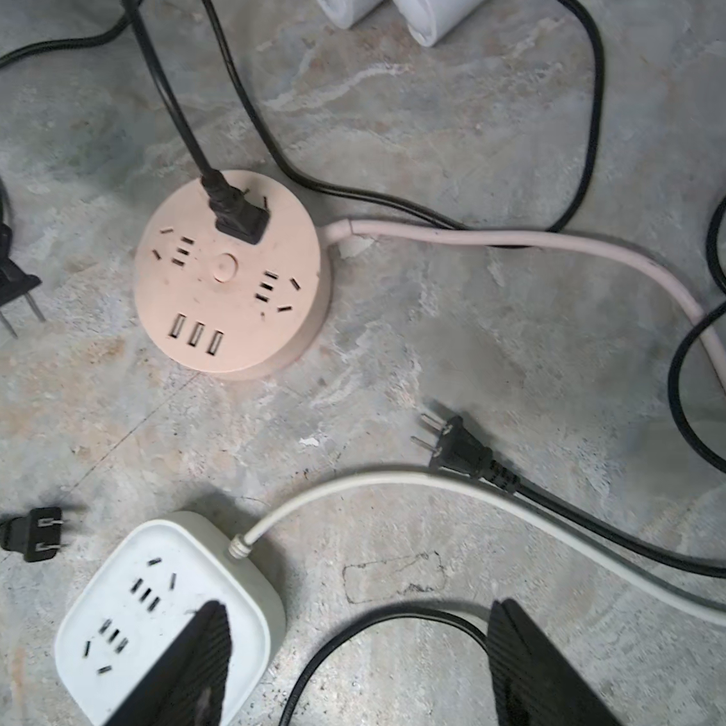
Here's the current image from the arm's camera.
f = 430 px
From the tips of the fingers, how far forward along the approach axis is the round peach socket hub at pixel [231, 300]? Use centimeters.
16.6 cm

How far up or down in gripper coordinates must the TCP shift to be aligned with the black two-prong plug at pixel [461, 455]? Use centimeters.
Down: 4.5 cm

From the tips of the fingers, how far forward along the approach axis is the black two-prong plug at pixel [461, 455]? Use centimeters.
12.3 cm

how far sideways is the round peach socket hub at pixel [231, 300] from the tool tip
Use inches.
Left: 2.6 in

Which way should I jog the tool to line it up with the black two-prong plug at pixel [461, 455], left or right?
Right

